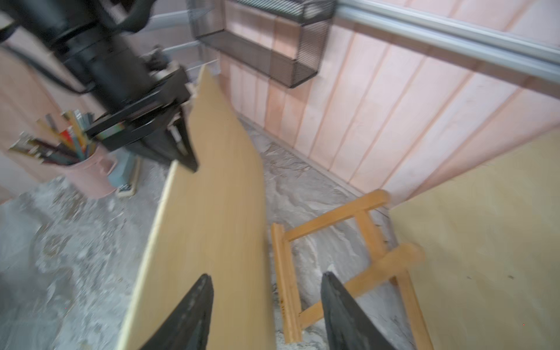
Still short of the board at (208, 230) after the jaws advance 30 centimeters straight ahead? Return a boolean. False
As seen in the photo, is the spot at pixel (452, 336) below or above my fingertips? Below
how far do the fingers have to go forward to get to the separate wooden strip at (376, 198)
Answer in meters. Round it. 0.16 meters
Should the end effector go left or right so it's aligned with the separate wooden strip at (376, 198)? Right
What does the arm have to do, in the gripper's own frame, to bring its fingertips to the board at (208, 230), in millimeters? Left 76 millimeters, down 81 millimeters, forward 126 millimeters
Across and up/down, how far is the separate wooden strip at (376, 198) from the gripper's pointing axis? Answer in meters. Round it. Right 0.15 meters, down 0.06 meters
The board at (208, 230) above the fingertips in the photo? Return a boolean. True
